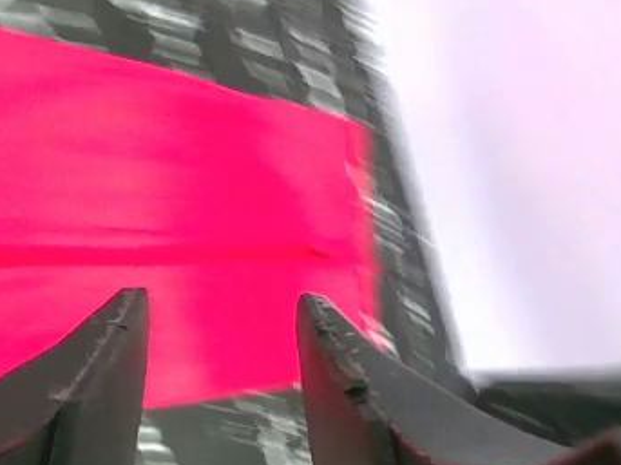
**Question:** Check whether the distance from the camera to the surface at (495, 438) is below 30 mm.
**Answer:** no

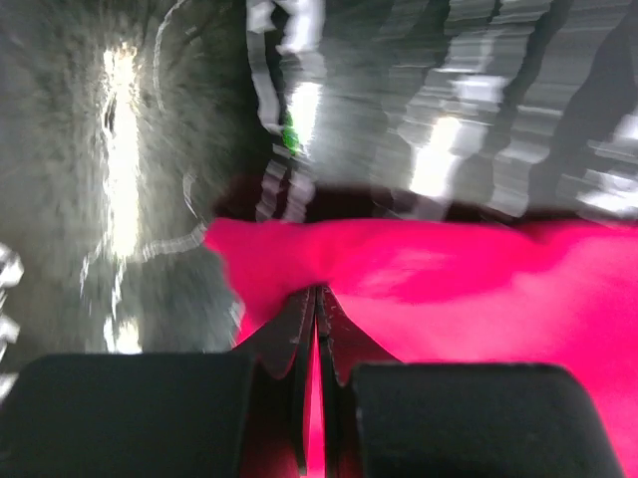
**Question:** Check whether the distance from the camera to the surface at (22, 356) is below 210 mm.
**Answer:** yes

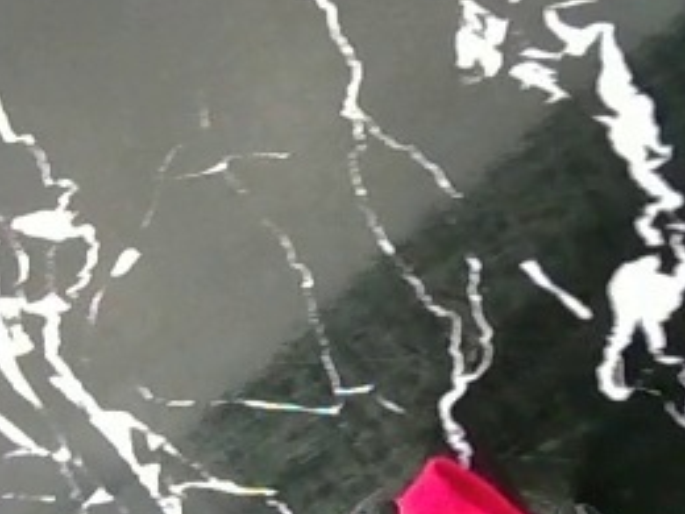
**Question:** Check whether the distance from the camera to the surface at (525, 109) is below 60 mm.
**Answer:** no

